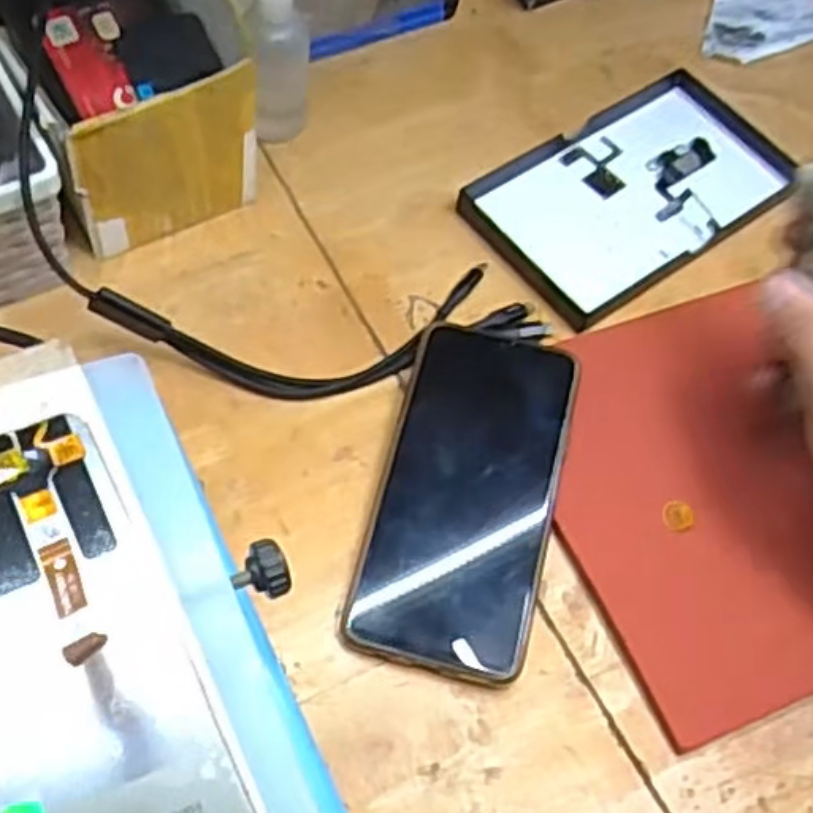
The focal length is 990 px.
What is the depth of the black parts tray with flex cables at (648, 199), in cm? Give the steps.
Edges: (510, 266), (741, 115)
Actual size ≈ 15.3 cm
Apparent size = √((741 - 510)² + (266 - 115)²) = 276 px
Distance from the camera = focal length · actual size / apparent size = 990 · 15.3 / 276 = 54.9 cm
